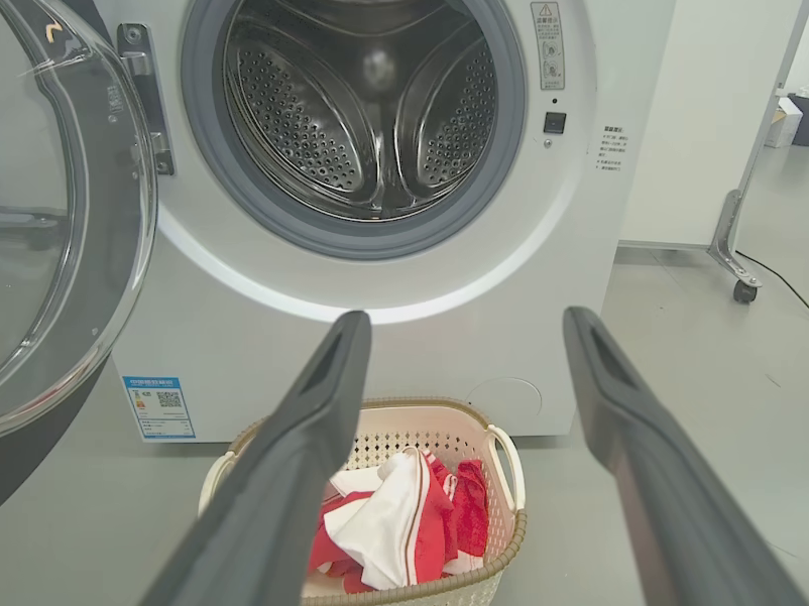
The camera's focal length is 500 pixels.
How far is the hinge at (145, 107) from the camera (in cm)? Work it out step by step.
Actual size ≈ 13.3 cm
Endpoints: (130, 23), (158, 174)
Size in the image = √((158 - 130)² + (174 - 23)²) = 154 px
Distance = focal length · actual size / size in the image = 500 · 13.3 / 154 = 43.2 cm
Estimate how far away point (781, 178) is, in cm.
207.4
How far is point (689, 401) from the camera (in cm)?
79.3
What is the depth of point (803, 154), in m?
2.533
